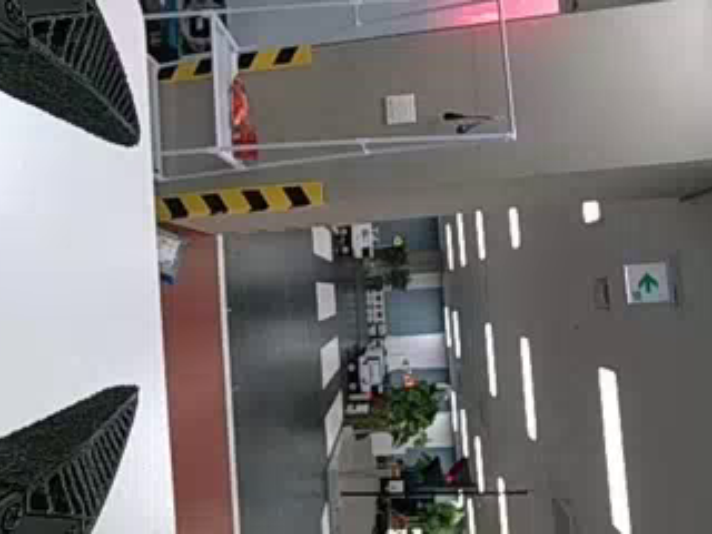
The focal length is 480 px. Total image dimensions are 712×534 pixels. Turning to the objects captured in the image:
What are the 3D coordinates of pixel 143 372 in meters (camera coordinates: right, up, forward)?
(-0.236, -0.117, 0.520)

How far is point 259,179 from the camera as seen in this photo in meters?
2.113

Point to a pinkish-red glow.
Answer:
(497, 10)

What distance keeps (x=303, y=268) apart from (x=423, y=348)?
4.682m

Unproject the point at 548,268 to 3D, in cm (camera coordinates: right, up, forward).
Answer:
(202.2, -1.2, 520.1)

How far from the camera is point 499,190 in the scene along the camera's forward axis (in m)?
2.233

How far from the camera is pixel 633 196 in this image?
8.568ft

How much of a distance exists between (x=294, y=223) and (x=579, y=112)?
1.458 meters

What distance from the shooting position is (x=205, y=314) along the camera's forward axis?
9.243 ft

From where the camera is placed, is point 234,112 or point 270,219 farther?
point 270,219

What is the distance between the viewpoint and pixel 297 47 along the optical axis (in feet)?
7.010

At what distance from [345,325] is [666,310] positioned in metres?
6.850

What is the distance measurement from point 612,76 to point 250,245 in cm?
267.8

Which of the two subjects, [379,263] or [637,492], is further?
[379,263]

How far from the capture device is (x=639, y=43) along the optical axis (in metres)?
2.003

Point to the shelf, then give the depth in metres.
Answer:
(223, 90), 1.883 metres

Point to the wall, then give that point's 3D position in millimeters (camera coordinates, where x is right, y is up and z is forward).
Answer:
[348,123], at (-38, 626, 2101)

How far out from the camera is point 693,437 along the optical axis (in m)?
2.832

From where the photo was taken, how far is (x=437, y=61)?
2084 millimetres

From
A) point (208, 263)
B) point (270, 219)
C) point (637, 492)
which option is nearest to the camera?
point (270, 219)
